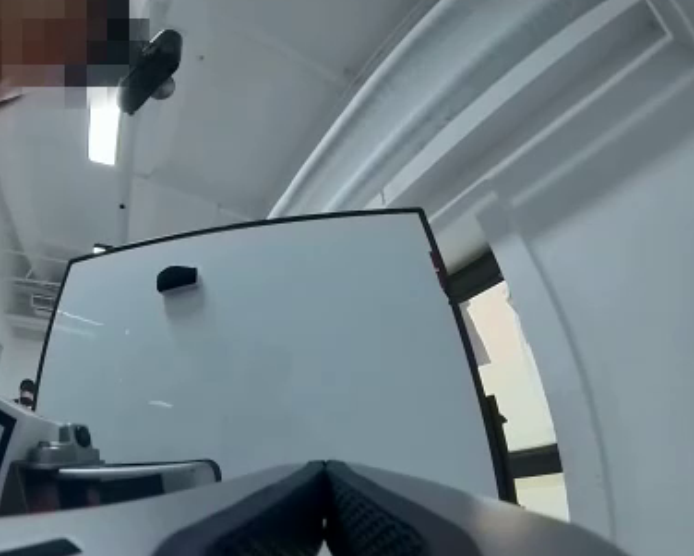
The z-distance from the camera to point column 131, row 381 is 20.8 inches.
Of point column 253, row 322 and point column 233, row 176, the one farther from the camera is point column 233, row 176.
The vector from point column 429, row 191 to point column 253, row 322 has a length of 38.0 inches.
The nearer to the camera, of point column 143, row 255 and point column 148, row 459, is point column 148, row 459.
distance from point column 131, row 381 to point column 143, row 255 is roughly 15.6 inches
